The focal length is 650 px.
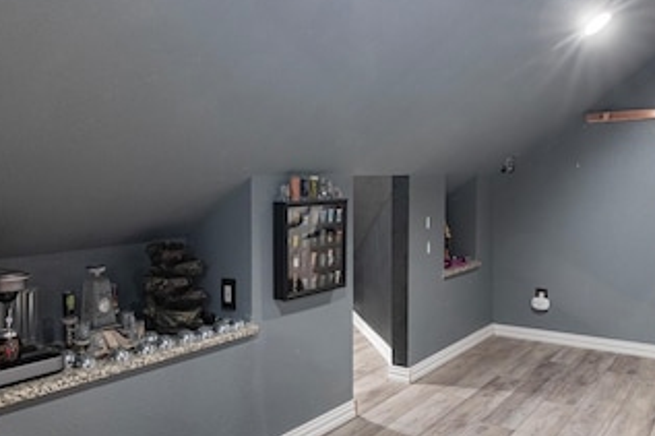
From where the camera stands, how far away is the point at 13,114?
181 cm

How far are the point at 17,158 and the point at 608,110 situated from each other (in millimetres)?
4485

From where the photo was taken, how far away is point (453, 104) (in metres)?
3.54

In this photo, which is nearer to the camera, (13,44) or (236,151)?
(13,44)

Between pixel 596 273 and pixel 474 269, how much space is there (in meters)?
0.97

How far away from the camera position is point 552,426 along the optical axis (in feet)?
12.1

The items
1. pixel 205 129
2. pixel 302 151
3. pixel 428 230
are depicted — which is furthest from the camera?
pixel 428 230

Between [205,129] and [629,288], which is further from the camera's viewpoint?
[629,288]

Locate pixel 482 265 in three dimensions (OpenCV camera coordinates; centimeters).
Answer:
(133, 40, 550)

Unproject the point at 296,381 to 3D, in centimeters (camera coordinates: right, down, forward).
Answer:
(-16, 84, 339)

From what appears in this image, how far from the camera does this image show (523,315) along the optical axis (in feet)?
18.3

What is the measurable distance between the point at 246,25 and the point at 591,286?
13.7 ft

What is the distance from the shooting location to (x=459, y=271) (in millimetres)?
5110

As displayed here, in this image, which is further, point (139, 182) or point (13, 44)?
point (139, 182)

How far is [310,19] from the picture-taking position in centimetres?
217

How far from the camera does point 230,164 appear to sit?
2812 mm

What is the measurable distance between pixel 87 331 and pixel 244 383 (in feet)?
2.53

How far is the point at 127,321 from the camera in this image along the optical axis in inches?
112

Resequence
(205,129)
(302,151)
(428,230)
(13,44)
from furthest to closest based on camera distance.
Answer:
1. (428,230)
2. (302,151)
3. (205,129)
4. (13,44)

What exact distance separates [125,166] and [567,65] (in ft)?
9.47

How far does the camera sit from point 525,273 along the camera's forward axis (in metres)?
5.54

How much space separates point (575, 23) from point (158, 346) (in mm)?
2666

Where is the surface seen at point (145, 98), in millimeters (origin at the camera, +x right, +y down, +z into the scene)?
(-572, -381, 2053)
